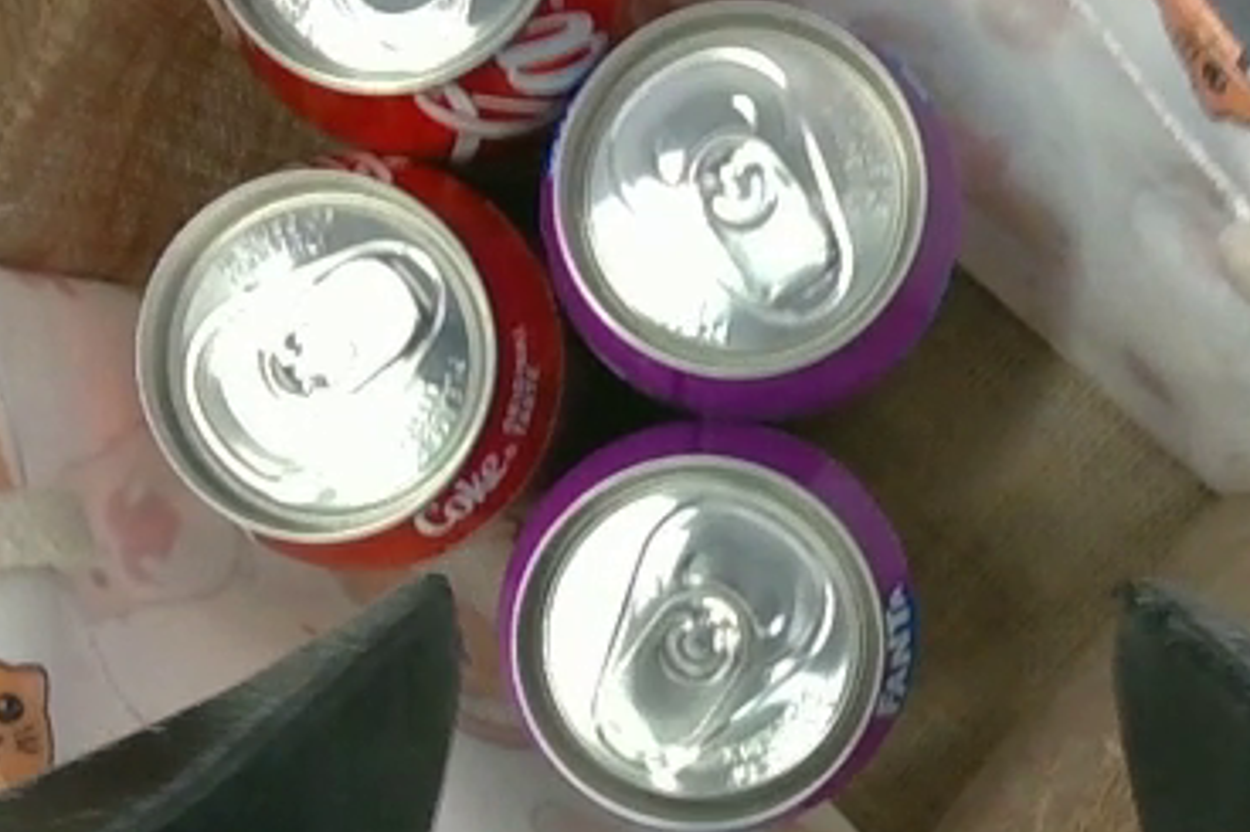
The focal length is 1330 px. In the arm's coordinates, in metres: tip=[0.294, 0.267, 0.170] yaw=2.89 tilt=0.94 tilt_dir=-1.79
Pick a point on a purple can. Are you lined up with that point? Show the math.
Purple can: at (711, 612)
Going straight down, the gripper lands at: (795, 610)
Gap right in the picture ≈ -0.012 m
Gap up in the picture ≈ 0.000 m
Picture right, in the arm's axes = (cos(yaw), sin(yaw)) = (cos(2.89), sin(2.89)) = (-0.969, 0.249)
Picture up, in the arm's axes = (-sin(yaw), cos(yaw)) = (-0.249, -0.969)
Move = gap right × picture right + gap up × picture up = -0.012 × (-0.969, 0.249) + 0.000 × (-0.249, -0.969) = (0.012, -0.003) m
Goal = tip + move = (0.294, 0.267) + (0.012, -0.003) = (0.306, 0.264) m
Distance to move = √(0.012² + (-0.003)²) = 0.012 m
Lined up (within 0.02 m)? 0.012 < 0.02, so yes
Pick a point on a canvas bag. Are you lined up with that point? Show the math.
Canvas bag: at (39, 103)
Going straight down, the gripper lands at: (795, 610)
Gap right in the picture ≈ -0.108 m
Gap up in the picture ≈ 0.072 m
Picture right, in the arm's axes = (cos(yaw), sin(yaw)) = (cos(2.89), sin(2.89)) = (-0.969, 0.249)
Picture up, in the arm's axes = (-sin(yaw), cos(yaw)) = (-0.249, -0.969)
Move = gap right × picture right + gap up × picture up = -0.108 × (-0.969, 0.249) + 0.072 × (-0.249, -0.969) = (0.087, -0.097) m
Goal = tip + move = (0.294, 0.267) + (0.087, -0.097) = (0.381, 0.170) m
Distance to move = √(0.087² + (-0.097)²) = 0.130 m
Lined up (within 0.02 m)? 0.130 ≥ 0.02, so no
